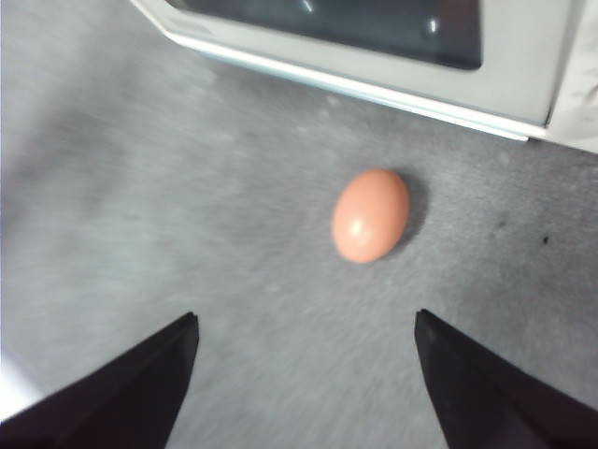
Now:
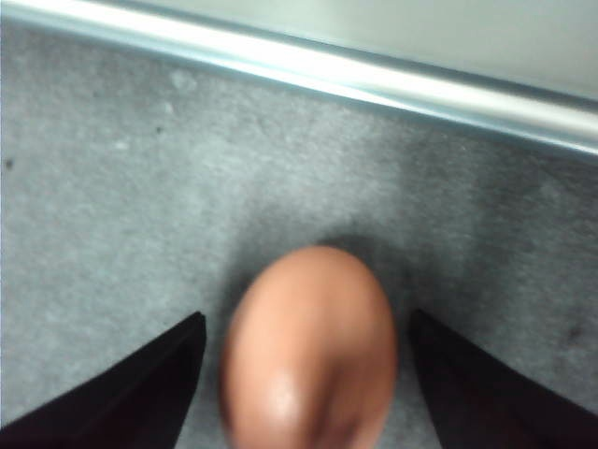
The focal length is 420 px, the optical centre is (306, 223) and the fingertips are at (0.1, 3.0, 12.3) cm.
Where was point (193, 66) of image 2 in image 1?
[340, 95]
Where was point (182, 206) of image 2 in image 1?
[326, 157]
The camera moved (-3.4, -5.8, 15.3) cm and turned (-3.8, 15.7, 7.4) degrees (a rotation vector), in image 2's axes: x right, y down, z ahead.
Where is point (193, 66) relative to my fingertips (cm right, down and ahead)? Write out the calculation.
Match in image 1: (340, 95)
Lens distortion: small, but the point shifts too little to triangulate reliably
Estimated depth ≈ 14.2 cm
Right of the camera = (x - centre x) × depth / focal length = (193 - 306) × 14.2 / 420 = -3.8 cm
Down from the camera = (y - centre y) × depth / focal length = (66 - 223) × 14.2 / 420 = -5.3 cm
From the fingertips = (right, down, depth) - fingertips = (-3.8, -5.3, 14.2) - (0.1, 3.0, 12.3) = (-3.9, -8.3, 1.9) cm
Between the fingers? no
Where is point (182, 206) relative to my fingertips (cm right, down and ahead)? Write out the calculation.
Match in image 1: (326, 157)
Lens distortion: small
Without the rotation = (326, 157) rotated by (3.8, -15.7, -7.4) degrees = (198, 131)
Shift in y = 131 - 206 = -75 px
Pixels from centre = 131 - 223 = -92 px
Depth = (focal length × move down - pixels from centre × move ahead) / shift = (420 × (-5.8) - (-92) × 15.3) / (-75) = (-2436 - (-1407.6)) / (-75) = -1028.4 / (-75) = 13.7 cm
Right of the camera = (x - centre x) × depth / focal length = (182 - 306) × 13.7 / 420 = -4.0 cm
Down from the camera = (y - centre y) × depth / focal length = (206 - 223) × 13.7 / 420 = -0.6 cm
From the fingertips = (right, down, depth) - fingertips = (-4.0, -0.6, 13.7) - (0.1, 3.0, 12.3) = (-4.1, -3.6, 1.4) cm
Between the fingers? no
